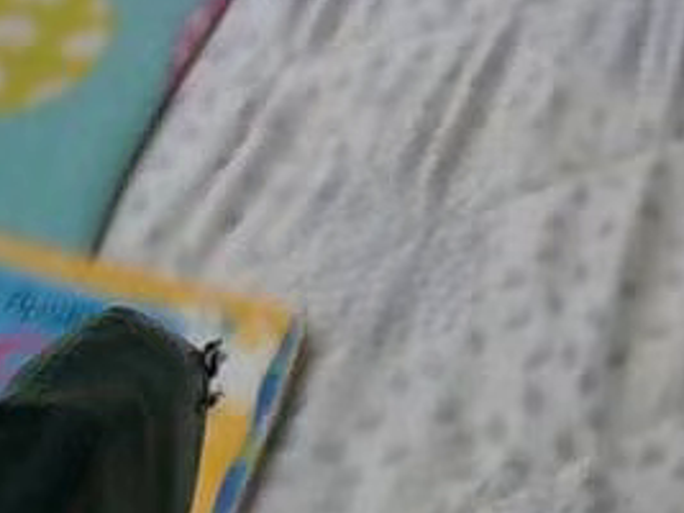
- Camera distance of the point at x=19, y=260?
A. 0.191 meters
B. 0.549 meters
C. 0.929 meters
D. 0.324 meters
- D. 0.324 meters
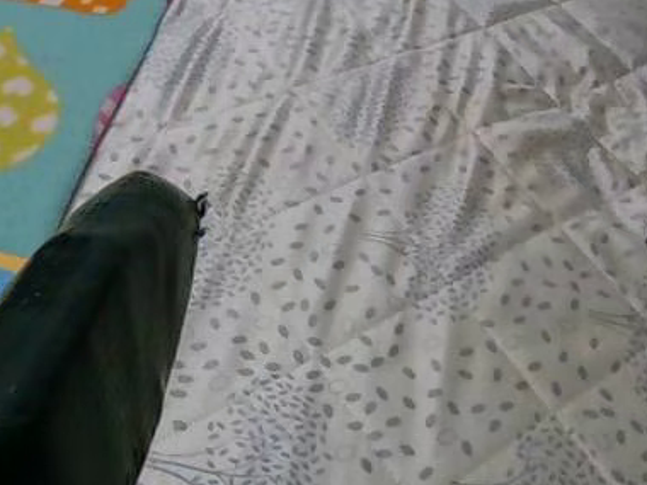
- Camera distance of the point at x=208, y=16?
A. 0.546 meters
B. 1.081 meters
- A. 0.546 meters
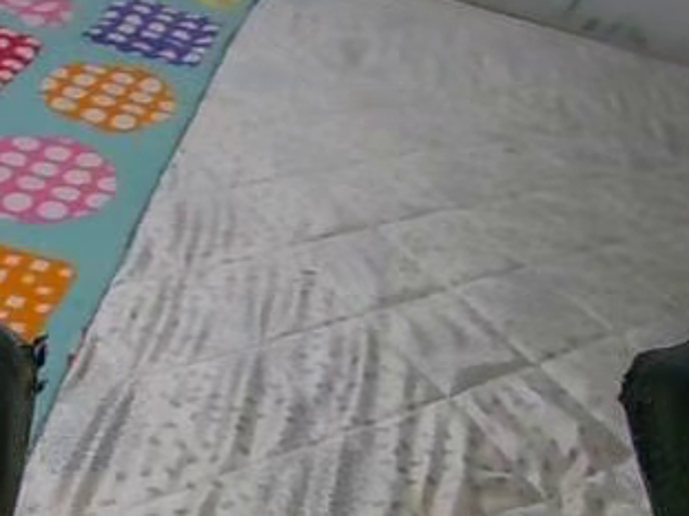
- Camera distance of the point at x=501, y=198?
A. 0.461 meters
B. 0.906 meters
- B. 0.906 meters
